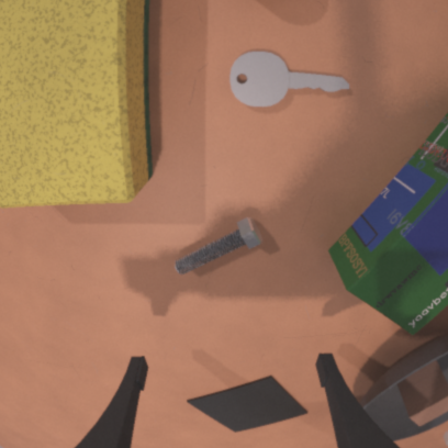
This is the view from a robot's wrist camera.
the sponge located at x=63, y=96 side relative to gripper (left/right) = Left.
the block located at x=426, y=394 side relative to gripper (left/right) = Right.
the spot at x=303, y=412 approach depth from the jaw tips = 1.0 inches.
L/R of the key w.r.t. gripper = Right.
